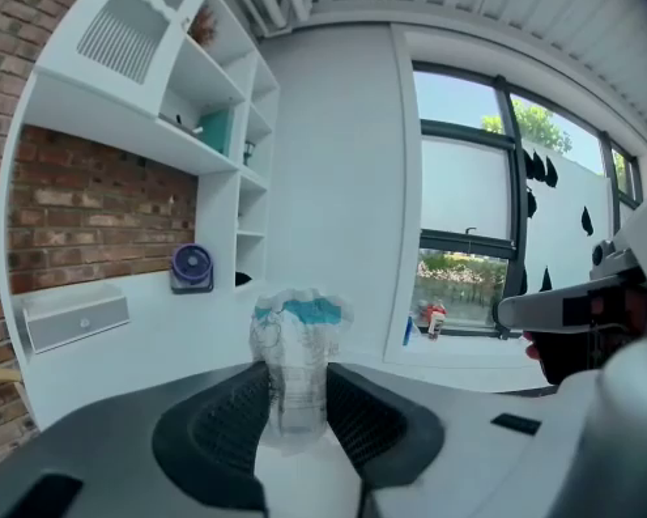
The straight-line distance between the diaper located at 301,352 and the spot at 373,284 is 101.9 cm.
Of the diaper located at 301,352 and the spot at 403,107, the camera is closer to the diaper located at 301,352.
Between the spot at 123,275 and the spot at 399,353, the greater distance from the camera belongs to the spot at 399,353.
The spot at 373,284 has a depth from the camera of 106.9 cm.
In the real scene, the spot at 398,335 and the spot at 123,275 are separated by 134.9 cm, point to point.
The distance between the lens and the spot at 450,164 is 126.6 cm.
